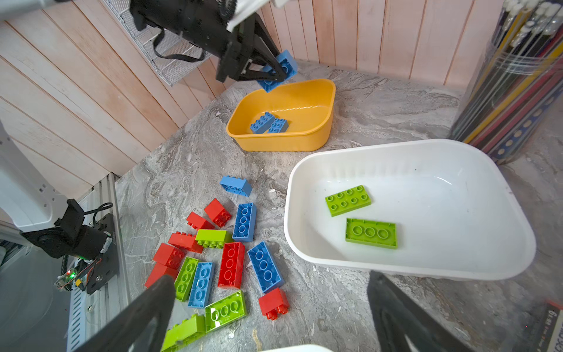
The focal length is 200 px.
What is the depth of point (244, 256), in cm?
34.0
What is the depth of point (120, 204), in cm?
57.1
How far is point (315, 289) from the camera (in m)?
0.276
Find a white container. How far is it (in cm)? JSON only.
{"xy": [437, 187], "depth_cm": 28.7}
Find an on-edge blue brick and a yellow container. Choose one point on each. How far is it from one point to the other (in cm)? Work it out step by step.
On-edge blue brick: at (270, 280), depth ~ 28.6 cm
Yellow container: at (302, 101), depth ~ 49.4 cm
Gap across the image ~ 32.4 cm
Depth gap = 49.4 - 28.6 = 20.8 cm
Distance = sqrt(gap across the image**2 + depth gap**2) = sqrt(32.4**2 + 20.8**2) = 38.5 cm
